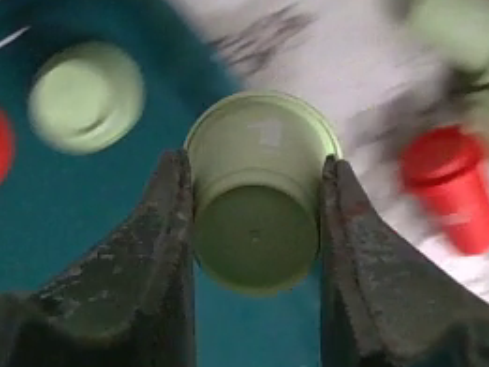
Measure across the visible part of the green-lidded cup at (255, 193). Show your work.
Real size ≈ 2.1 cm
Edge pixels: (195, 193), (317, 193)
Size in pixels = 317 - 195 = 122 px
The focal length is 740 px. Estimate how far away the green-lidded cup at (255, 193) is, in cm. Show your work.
Distance = focal length × real size / size in pixels = 740 × 2.1 / 122 = 12.7 cm
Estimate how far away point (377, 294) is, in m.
0.080
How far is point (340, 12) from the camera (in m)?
0.289
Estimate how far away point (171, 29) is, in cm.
21.1
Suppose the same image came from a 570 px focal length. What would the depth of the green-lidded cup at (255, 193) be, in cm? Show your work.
Distance = focal length × real size / size in pixels = 570 × 2.1 / 122 = 9.8 cm
